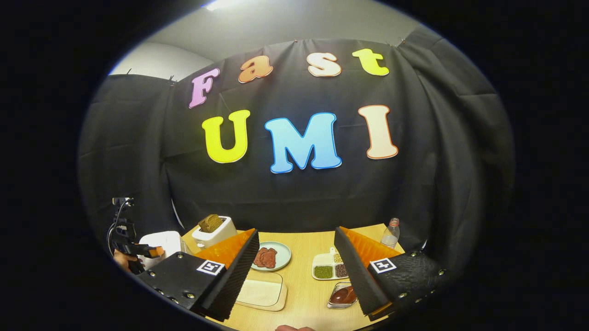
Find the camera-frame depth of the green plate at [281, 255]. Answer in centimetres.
Roughly 47.2 cm.
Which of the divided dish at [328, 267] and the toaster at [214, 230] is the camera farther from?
I'd go with the toaster.
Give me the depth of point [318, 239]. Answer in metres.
Roughly 0.567 m.
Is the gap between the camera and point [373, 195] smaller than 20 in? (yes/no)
no
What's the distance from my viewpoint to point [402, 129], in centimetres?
It's 58.5 cm away.
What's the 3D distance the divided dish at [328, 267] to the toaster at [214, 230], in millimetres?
Approximately 436 mm.
